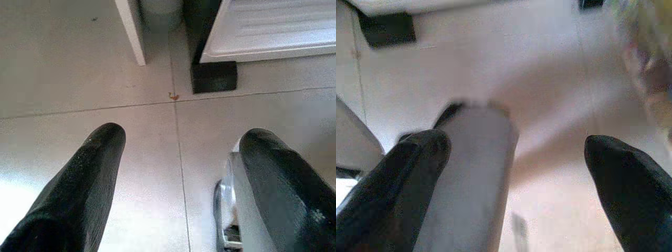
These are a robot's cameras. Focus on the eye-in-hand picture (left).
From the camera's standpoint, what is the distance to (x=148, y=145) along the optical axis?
53.1cm

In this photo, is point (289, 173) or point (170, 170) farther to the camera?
point (170, 170)

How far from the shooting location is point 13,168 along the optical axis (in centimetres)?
49.9

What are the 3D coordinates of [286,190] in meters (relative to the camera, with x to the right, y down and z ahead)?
(0.035, 0.019, 0.064)

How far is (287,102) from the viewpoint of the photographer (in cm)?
56.3

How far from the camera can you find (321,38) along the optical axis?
52.0 cm

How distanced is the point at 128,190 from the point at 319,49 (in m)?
0.610

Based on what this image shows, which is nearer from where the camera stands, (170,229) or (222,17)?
(222,17)

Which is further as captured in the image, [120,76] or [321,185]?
[120,76]

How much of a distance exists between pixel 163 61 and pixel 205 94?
0.137 metres

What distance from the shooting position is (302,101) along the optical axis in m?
0.568

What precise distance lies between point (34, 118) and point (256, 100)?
21.94 inches

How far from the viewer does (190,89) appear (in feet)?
1.803

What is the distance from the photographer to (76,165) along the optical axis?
0.214 feet

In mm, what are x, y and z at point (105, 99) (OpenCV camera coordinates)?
(-160, -65, 531)

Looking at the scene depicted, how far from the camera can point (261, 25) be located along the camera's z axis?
17.93 inches

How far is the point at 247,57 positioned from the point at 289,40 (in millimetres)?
102

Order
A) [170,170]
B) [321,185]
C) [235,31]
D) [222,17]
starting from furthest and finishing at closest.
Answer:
[170,170] → [235,31] → [222,17] → [321,185]

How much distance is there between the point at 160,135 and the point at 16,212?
1.238ft

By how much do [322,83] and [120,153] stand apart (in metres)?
0.658

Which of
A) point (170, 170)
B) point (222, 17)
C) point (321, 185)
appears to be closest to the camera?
point (321, 185)

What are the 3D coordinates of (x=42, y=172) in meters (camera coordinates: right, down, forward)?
(-0.302, 0.112, 0.502)

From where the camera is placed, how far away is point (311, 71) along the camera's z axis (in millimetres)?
572
